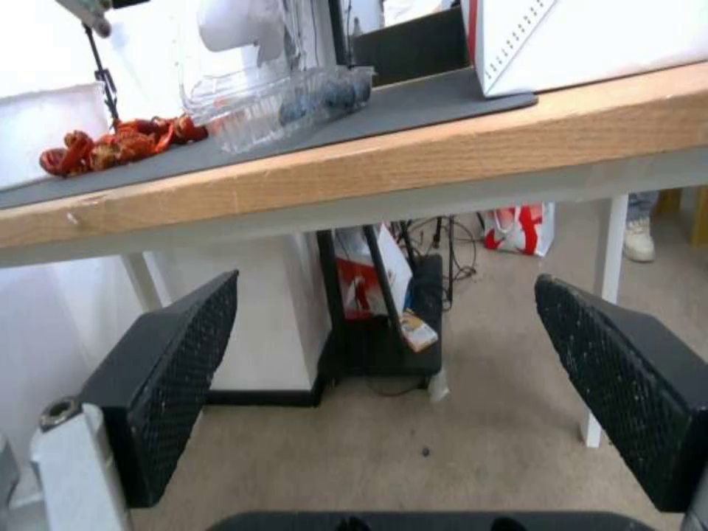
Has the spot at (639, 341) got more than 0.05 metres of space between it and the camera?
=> Yep.
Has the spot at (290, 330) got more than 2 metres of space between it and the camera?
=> Nope.
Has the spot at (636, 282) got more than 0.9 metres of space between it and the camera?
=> Yep.
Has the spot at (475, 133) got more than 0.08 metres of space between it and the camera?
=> Yep.
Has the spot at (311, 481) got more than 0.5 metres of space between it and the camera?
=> Yep.
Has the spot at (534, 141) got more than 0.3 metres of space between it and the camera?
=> Nope.
